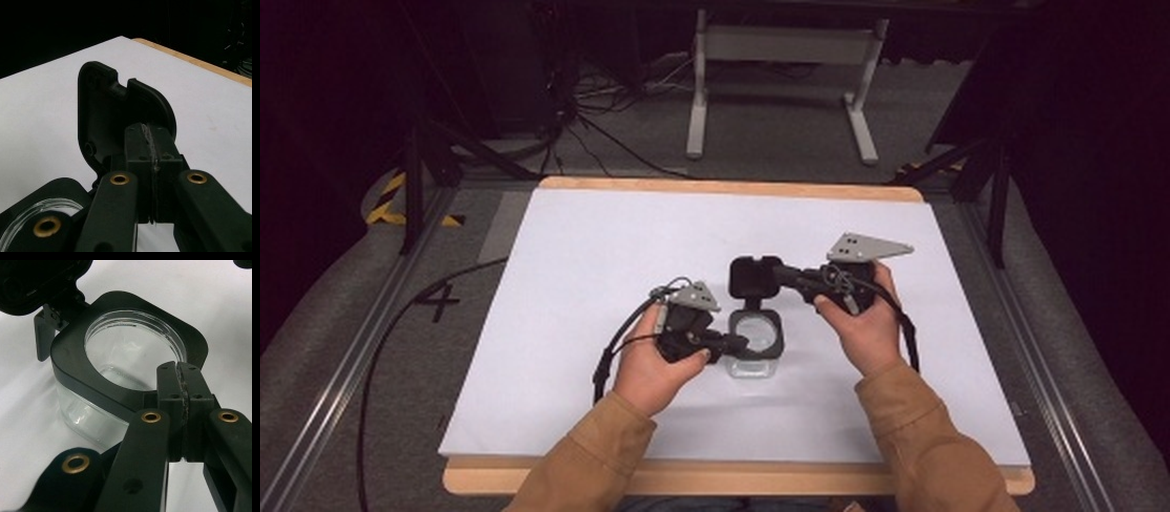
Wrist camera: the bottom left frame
> is the spot at pixel [208, 316] behind the square black collar @ [74, 359] depth-wise
Yep.
> Which is nearer to us in this shot, the spot at pixel [174, 311] or the spot at pixel [231, 288]?
spot at pixel [174, 311]
> Out of the spot at pixel [9, 376] and the spot at pixel [144, 418], which one is the farther away?
spot at pixel [9, 376]
> Estimate the distance between the camera and the spot at pixel [34, 432]. Use cm. Leave out the unit.
17.6
> How far off is the spot at pixel [103, 416] from whoever took this picture, in cm? Leave out the unit.
18.8
> Determine the distance from the spot at pixel [231, 288] to the square black collar @ [74, 359]. Use cm. Leave out the unit.
31.7
> Roughly how far is the spot at pixel [34, 432] from the spot at pixel [103, 416] in the actual scene, in cm? Leave out the unit.
5.1
